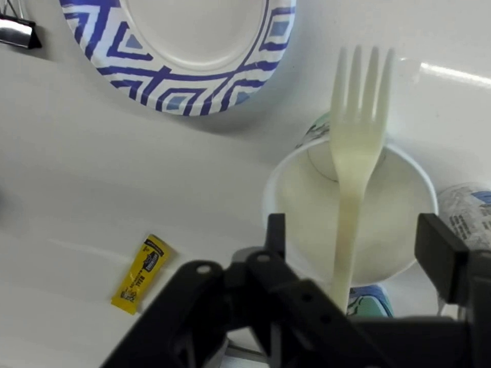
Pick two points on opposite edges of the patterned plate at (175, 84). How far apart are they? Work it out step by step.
Real size ≈ 12.9 cm
Opposite edges: (87, 58), (282, 58)
Size in pixels = 282 - 87 = 195 px
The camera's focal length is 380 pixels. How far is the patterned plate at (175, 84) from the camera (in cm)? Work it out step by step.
Depth = focal length × real size / size in pixels = 380 × 12.9 / 195 = 25.1 cm
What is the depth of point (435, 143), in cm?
28.1
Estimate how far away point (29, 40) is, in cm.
27.4
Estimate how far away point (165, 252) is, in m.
0.355
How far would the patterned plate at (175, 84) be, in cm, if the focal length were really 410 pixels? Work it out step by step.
Depth = focal length × real size / size in pixels = 410 × 12.9 / 195 = 27.1 cm
